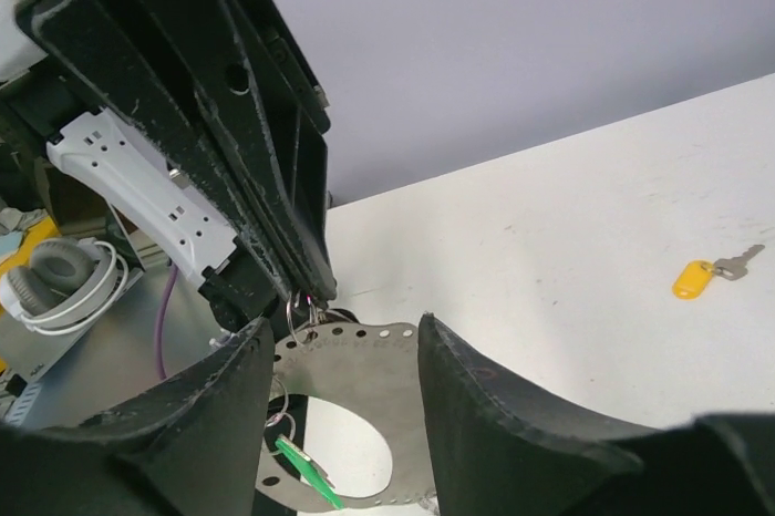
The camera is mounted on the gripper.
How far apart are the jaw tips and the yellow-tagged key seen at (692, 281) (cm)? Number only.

44

